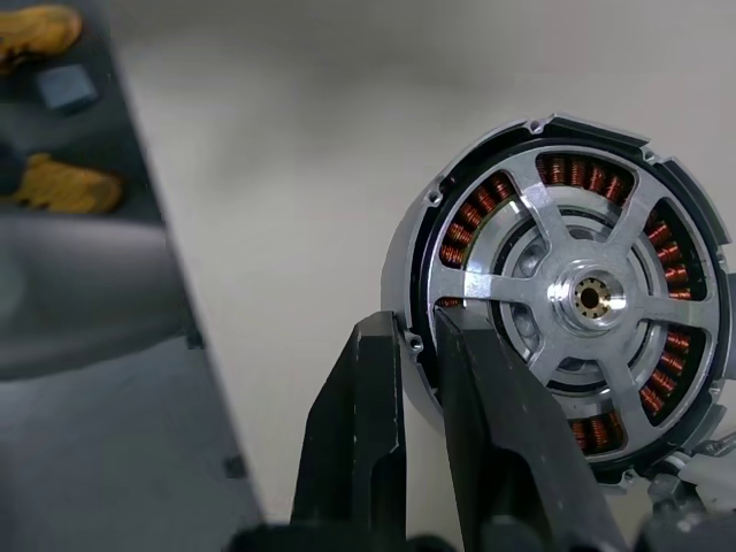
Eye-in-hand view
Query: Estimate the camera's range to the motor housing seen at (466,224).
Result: 10.1 centimetres.
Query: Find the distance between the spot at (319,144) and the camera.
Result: 16.3 centimetres.
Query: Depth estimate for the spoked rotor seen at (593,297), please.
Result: 9.8 centimetres.
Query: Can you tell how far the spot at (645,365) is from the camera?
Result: 10.0 centimetres.
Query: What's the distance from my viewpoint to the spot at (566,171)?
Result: 10.4 centimetres.
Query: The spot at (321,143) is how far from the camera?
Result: 16.3 centimetres.
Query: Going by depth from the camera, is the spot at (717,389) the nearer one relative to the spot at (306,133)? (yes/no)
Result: Yes.
